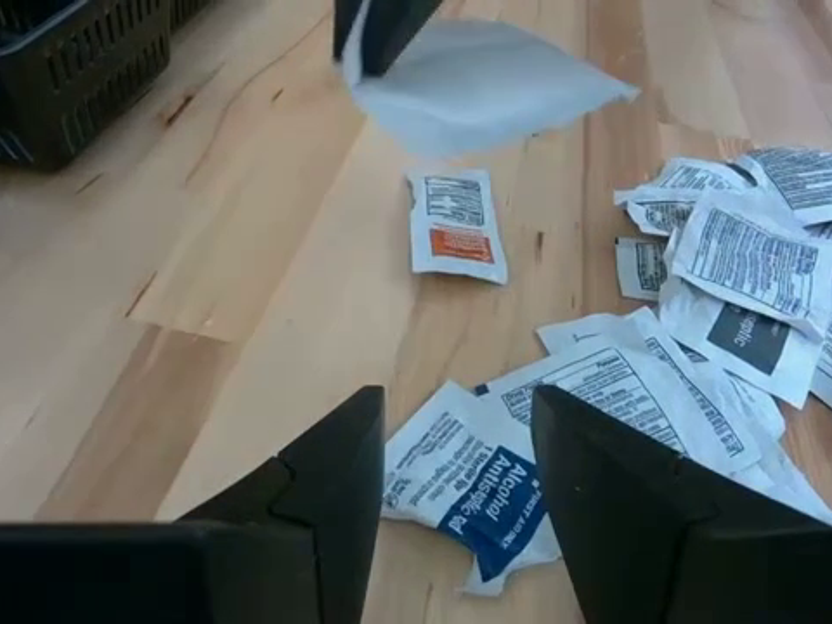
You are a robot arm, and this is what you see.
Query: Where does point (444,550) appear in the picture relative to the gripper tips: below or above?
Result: below
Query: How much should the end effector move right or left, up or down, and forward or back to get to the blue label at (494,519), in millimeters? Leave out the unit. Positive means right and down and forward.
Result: [9, 34, 10]
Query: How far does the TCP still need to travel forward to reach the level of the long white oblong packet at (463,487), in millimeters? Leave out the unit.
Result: 17
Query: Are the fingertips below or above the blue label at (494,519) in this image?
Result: above
